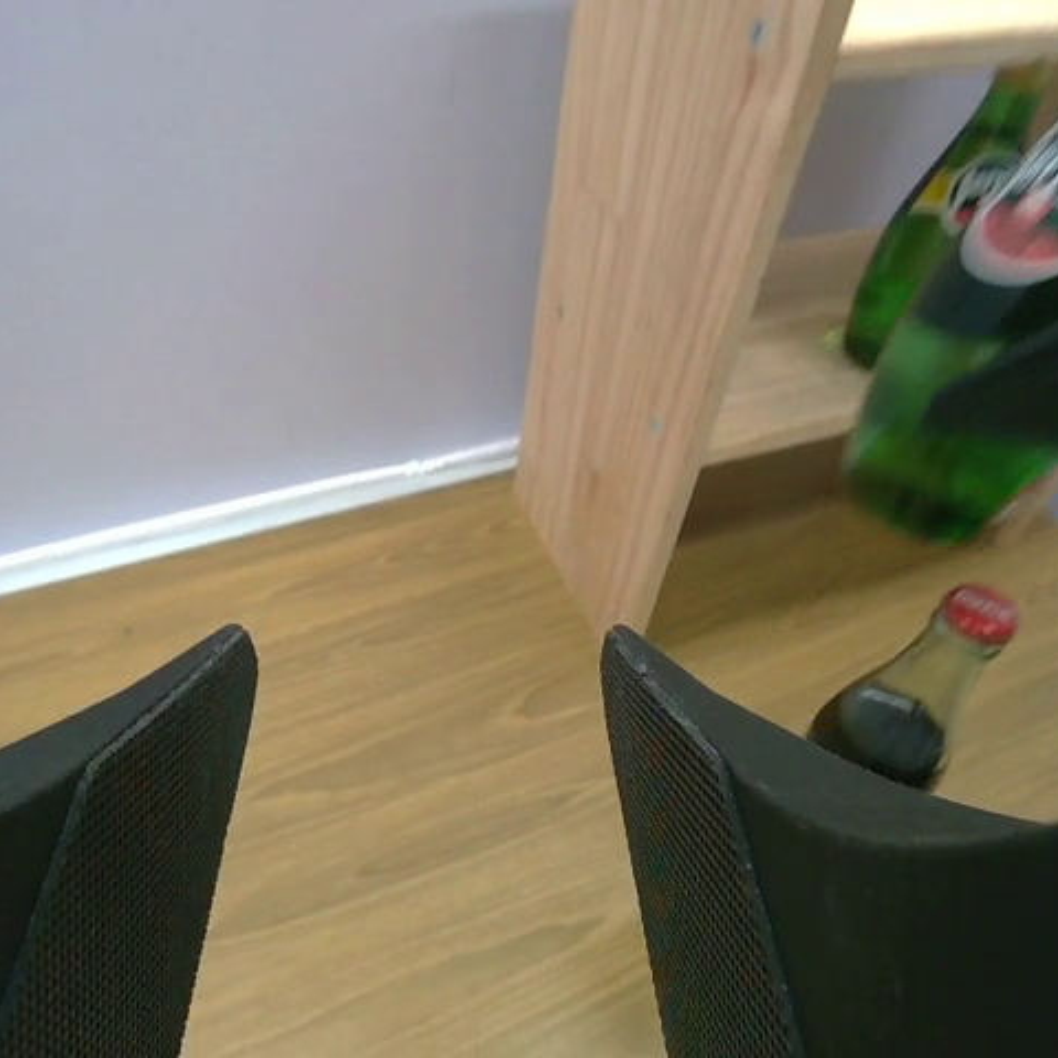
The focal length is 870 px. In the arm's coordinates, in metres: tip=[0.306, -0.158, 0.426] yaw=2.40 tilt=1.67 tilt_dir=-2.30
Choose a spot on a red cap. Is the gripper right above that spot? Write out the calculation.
Red cap: at (979, 611)
Going straight down, the gripper lands: below the picture
Error right in the picture ≈ 0.214 m
Error up in the picture ≈ 0.124 m
Picture right, in the arm's axes = (cos(yaw), sin(yaw)) = (cos(2.40), sin(2.40)) = (-0.737, 0.675)
Picture up, in the arm's axes = (-sin(yaw), cos(yaw)) = (-0.675, -0.737)
Move = error right × picture right + error up × picture up = 0.214 × (-0.737, 0.675) + 0.124 × (-0.675, -0.737) = (-0.241, 0.053) m
Goal = tip + move = (0.306, -0.158) + (-0.241, 0.053) = (0.065, -0.105) m
Length of the move = √((-0.241)² + 0.053²) = 0.247 m
Lined up (within 0.02 m)? 0.247 ≥ 0.02, so no
